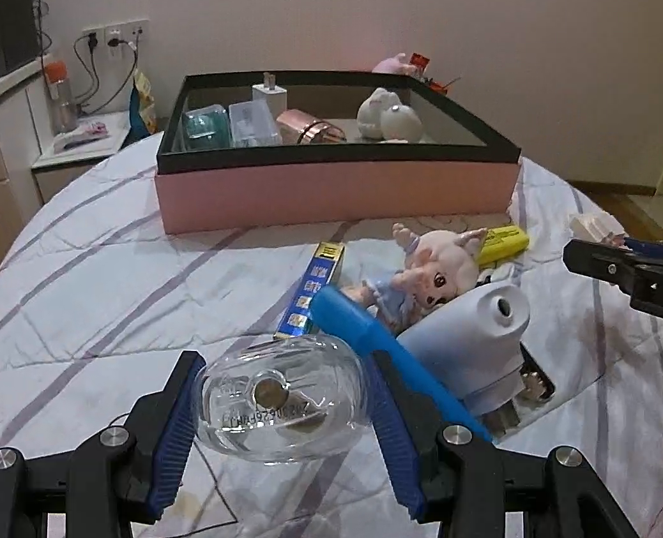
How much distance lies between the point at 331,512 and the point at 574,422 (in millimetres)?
127

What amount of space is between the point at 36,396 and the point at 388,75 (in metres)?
0.47

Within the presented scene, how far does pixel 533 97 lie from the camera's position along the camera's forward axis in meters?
1.59

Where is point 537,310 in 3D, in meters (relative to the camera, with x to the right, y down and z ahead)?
(0.130, 0.026, 0.221)

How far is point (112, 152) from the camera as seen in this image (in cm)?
94.8

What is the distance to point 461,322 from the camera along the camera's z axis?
0.15 metres

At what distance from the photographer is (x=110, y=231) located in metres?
0.24

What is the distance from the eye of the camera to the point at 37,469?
0.06 m

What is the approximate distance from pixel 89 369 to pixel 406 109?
33.7 cm

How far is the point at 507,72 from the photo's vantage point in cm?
148.3

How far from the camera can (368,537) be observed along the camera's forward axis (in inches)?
4.69

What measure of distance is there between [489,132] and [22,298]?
0.38 metres

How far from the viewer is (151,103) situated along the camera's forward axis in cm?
110.8

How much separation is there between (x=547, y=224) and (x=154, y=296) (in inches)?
11.97

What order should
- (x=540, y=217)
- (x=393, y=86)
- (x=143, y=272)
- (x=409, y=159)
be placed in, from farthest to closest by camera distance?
(x=393, y=86) → (x=540, y=217) → (x=409, y=159) → (x=143, y=272)

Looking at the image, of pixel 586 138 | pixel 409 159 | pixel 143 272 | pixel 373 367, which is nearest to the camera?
pixel 373 367

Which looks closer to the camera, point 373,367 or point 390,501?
point 373,367

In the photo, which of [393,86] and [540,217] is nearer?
[540,217]

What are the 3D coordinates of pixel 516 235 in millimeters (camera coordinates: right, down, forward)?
(136, -24, 265)

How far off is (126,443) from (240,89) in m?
0.41

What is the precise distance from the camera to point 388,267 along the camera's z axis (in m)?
0.24

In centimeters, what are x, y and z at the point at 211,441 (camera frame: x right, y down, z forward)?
(-3.2, 4.9, 9.9)

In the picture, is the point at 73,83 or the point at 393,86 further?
the point at 73,83
